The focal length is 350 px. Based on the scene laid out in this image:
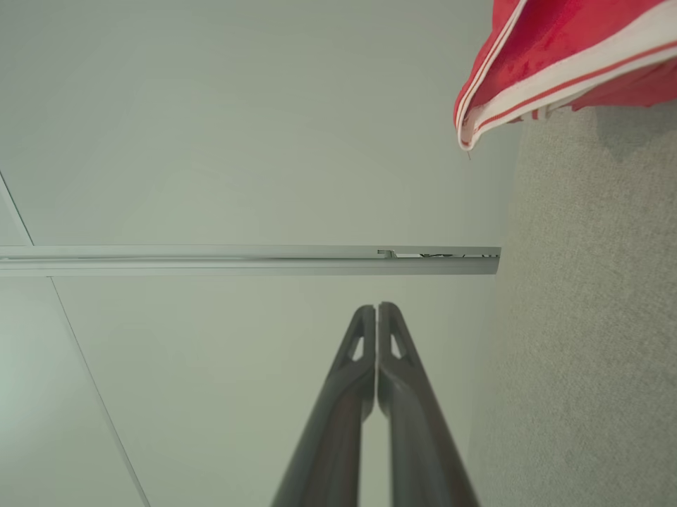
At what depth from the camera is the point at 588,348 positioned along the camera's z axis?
0.650ft

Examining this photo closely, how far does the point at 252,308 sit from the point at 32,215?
48.4 centimetres

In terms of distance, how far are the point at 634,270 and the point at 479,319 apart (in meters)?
0.632

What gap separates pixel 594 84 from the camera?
0.132 m

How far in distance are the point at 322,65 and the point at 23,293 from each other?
81.5 centimetres

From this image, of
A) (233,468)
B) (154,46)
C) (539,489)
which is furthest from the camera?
(233,468)

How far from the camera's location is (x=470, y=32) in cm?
58.2

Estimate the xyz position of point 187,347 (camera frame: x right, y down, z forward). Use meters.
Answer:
(-0.357, 0.225, 0.846)

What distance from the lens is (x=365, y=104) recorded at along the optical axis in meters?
0.638

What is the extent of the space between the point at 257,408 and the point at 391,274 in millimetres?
503

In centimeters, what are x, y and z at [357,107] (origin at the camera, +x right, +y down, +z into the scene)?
(3.5, -25.9, 64.1)

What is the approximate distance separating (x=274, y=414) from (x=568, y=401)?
827 millimetres

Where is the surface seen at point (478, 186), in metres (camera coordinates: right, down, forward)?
(0.269, -0.130, 0.663)

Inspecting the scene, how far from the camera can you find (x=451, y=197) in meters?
0.677

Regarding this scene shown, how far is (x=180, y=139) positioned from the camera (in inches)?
27.13

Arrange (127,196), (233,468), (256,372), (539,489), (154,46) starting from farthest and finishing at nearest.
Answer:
(233,468), (256,372), (127,196), (154,46), (539,489)

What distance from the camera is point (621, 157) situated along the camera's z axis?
0.183 meters

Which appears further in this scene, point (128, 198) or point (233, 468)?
point (233, 468)

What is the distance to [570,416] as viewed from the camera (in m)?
0.210

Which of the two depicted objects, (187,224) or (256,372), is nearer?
(187,224)

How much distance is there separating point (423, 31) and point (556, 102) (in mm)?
532

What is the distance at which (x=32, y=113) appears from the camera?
0.695 meters

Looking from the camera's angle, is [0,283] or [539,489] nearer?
[539,489]
